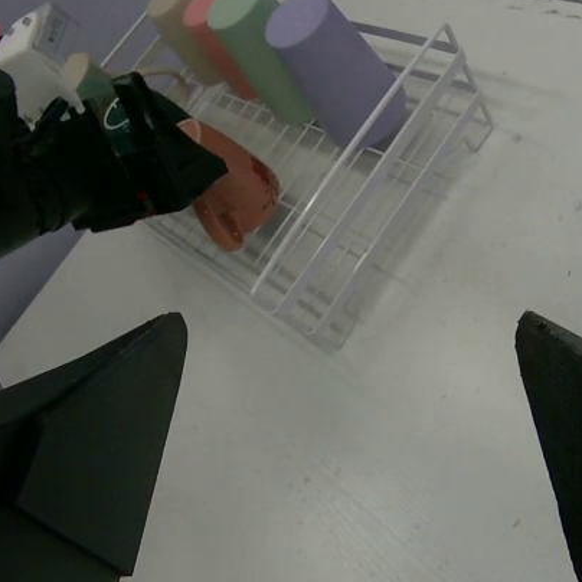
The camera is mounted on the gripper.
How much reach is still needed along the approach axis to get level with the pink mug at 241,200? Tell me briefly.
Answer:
Close to 279 millimetres.
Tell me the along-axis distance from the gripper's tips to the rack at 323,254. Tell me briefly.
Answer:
Something like 189 millimetres.
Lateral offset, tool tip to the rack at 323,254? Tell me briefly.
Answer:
My estimate is 21 millimetres left.
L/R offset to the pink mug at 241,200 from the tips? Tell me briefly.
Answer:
Should be 100 millimetres left.
